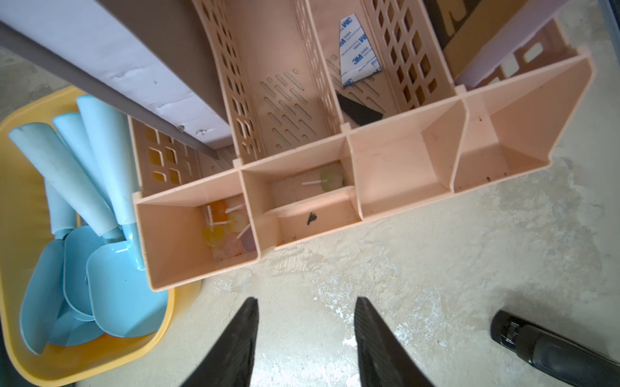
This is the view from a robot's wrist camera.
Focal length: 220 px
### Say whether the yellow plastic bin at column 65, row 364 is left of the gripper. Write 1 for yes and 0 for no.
1

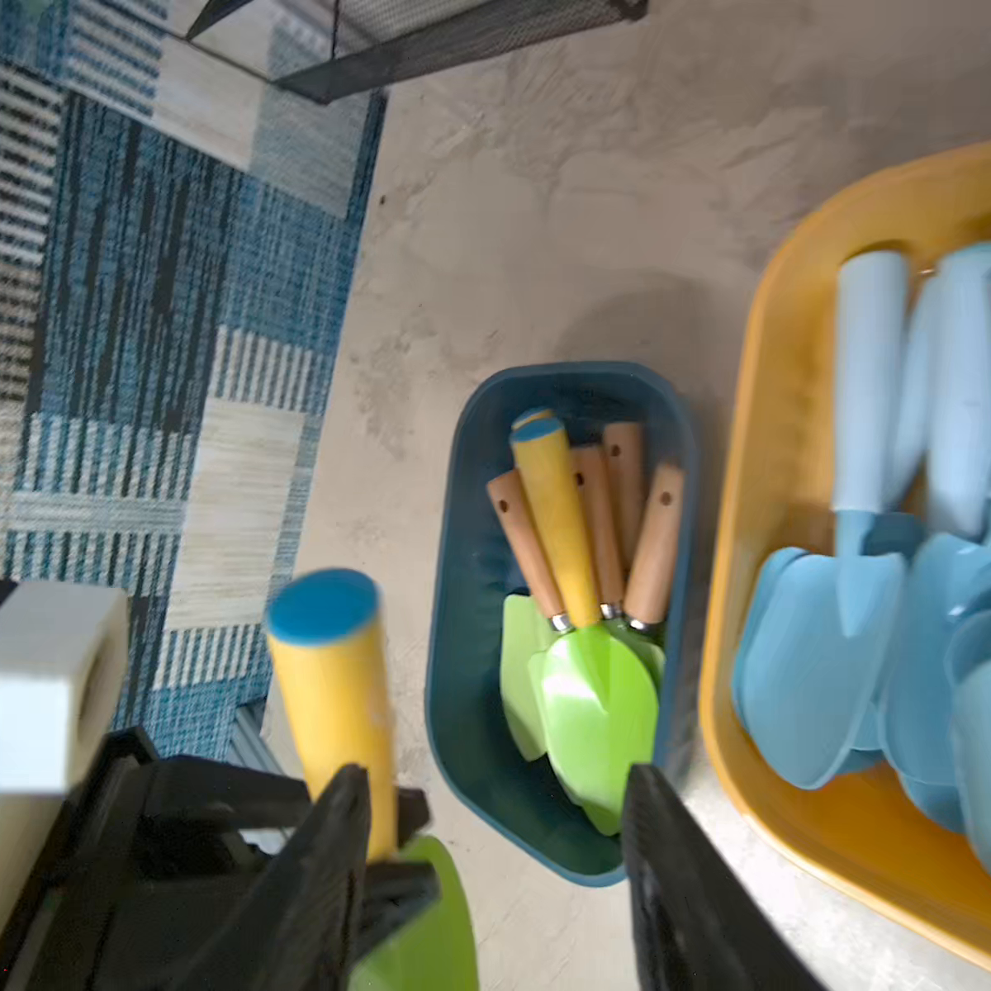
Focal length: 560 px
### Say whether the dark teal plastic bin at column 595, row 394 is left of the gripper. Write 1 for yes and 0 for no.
0

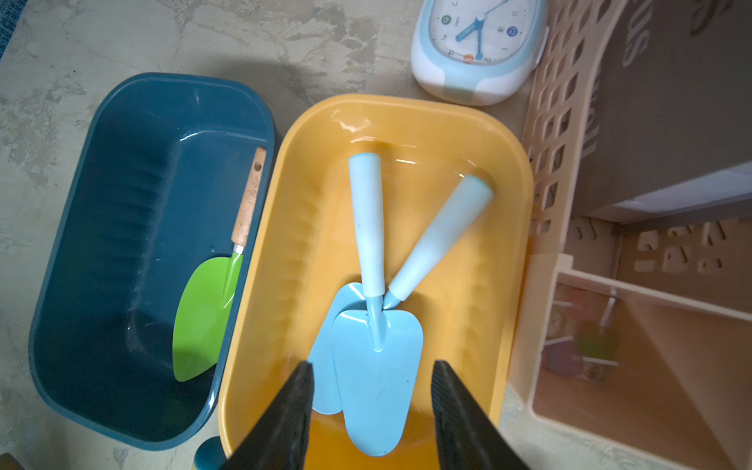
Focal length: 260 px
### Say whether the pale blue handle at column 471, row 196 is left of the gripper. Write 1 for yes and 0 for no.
0

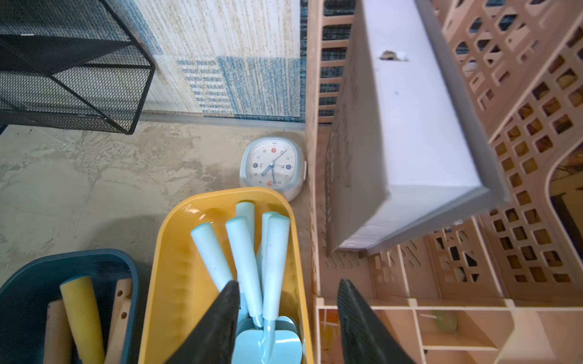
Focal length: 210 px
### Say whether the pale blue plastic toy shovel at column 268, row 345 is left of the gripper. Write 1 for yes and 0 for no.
1

